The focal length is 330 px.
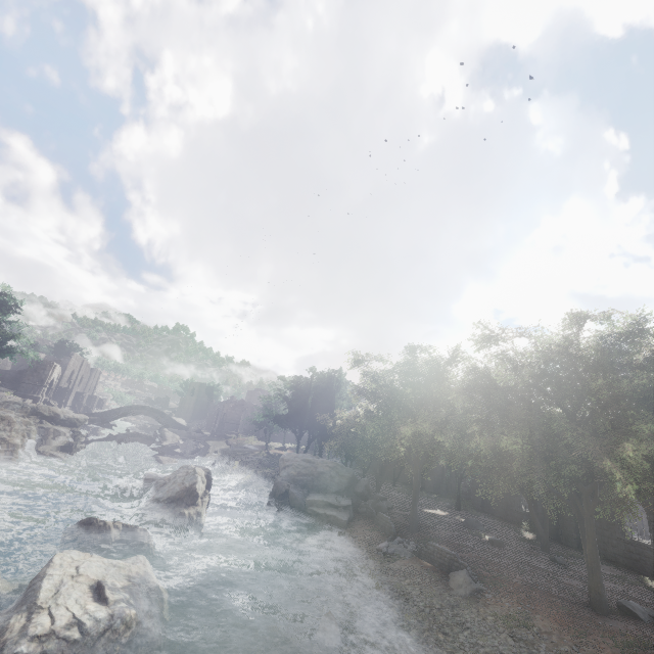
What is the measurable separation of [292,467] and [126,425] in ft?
204

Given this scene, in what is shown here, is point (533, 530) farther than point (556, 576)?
Yes

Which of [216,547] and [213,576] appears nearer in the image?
[213,576]

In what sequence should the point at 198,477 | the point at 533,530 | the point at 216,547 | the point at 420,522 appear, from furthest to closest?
the point at 533,530, the point at 420,522, the point at 198,477, the point at 216,547

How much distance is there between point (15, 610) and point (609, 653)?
17.7 meters

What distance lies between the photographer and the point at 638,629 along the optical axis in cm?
1173

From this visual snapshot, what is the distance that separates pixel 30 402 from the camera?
4772cm

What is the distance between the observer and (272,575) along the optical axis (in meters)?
15.7

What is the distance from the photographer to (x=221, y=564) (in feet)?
55.3

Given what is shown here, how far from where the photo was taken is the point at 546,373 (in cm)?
1352

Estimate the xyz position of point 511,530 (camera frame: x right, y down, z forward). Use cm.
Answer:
(1424, 1574, 2525)

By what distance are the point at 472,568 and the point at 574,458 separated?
7475 millimetres

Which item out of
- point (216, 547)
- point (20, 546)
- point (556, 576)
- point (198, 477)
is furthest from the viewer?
point (198, 477)

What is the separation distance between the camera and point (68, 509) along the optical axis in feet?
65.9

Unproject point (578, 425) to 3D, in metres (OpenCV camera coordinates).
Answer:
(11.10, 4.34, 14.41)

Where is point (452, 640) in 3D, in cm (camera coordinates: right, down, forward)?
(429, 1072, 1120)

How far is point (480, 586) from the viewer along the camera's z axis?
14125 millimetres

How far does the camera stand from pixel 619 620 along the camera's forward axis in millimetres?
12219

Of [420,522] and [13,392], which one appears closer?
[420,522]

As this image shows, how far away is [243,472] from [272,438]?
35.6 meters

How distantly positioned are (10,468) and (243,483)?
17811mm

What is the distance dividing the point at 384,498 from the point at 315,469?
6088 millimetres

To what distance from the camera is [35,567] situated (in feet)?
43.7
